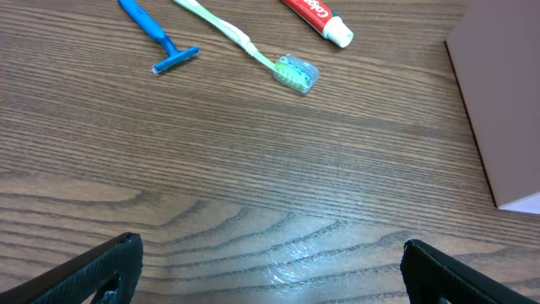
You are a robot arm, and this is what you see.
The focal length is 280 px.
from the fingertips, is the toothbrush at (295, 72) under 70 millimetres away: no
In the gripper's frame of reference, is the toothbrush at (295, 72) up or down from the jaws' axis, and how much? 32 millimetres up
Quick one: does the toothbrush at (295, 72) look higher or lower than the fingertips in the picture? higher
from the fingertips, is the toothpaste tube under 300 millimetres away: yes
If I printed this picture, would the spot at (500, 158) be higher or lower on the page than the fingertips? higher
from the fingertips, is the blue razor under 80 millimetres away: no
